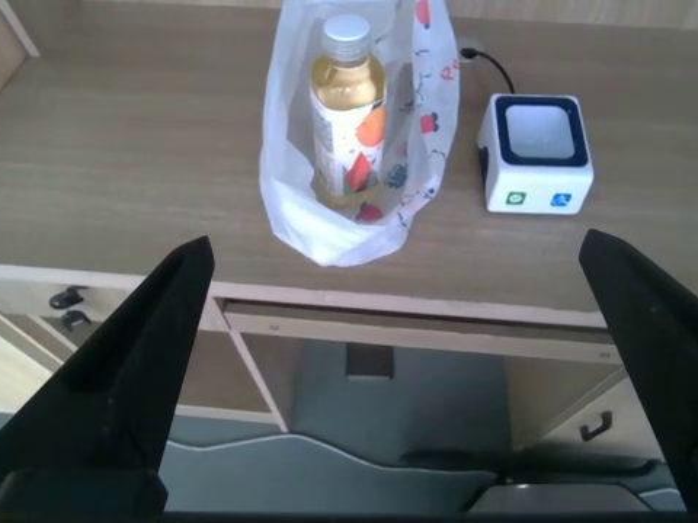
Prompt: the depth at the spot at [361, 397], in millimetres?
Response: Roughly 1120 millimetres.

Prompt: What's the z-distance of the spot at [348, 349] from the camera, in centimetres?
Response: Somewhere near 118.8 centimetres.

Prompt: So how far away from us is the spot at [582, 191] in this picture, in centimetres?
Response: 47.6 centimetres.

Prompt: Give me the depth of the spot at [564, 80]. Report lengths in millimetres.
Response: The spot at [564, 80] sits about 634 millimetres away.

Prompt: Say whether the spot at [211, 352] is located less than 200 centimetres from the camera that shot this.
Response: yes

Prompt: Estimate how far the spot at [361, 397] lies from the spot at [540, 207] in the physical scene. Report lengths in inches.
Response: Looks like 29.5 inches.

